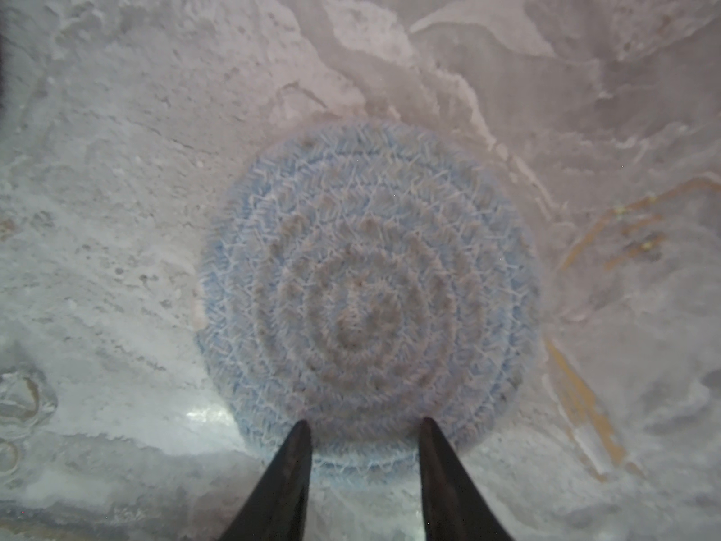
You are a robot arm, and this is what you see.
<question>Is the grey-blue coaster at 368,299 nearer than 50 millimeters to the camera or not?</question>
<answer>no</answer>
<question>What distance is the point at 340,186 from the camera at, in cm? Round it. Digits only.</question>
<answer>9</answer>
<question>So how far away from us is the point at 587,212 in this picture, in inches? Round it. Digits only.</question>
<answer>3</answer>
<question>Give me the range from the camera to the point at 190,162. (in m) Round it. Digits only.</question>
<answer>0.09</answer>
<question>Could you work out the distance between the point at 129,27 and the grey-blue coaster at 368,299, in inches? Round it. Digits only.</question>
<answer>4</answer>
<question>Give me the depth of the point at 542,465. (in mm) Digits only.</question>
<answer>104</answer>
